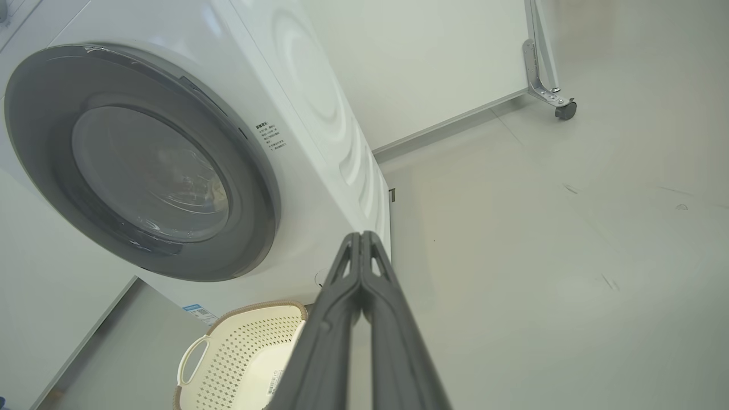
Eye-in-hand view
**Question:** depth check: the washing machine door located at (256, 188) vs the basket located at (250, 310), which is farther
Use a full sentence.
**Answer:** Ranking the washing machine door located at (256, 188) and the basket located at (250, 310) by depth, the farther comes out as the basket.

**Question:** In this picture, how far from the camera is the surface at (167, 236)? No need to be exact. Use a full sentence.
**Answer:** Along the camera's viewing axis, the surface at (167, 236) is 62 cm out.

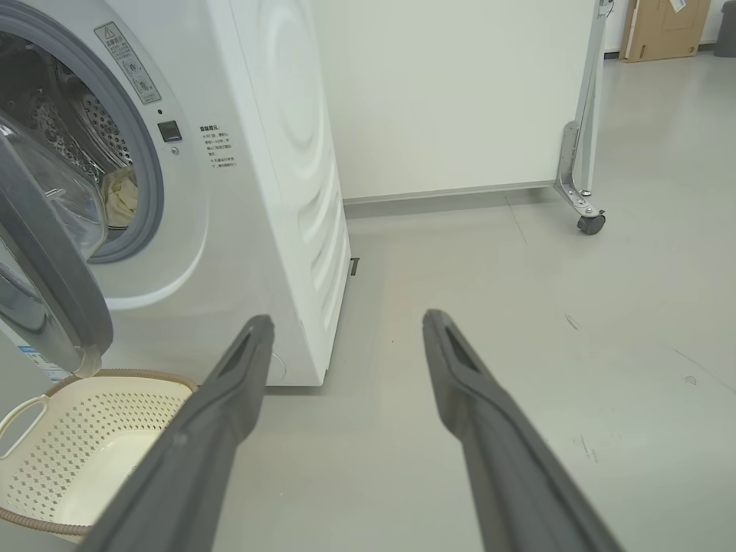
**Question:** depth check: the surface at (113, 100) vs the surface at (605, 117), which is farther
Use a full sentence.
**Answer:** Ranking the surface at (113, 100) and the surface at (605, 117) by depth, the farther comes out as the surface at (605, 117).

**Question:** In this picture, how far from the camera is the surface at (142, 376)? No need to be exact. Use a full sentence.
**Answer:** Along the camera's viewing axis, the surface at (142, 376) is 58 cm out.

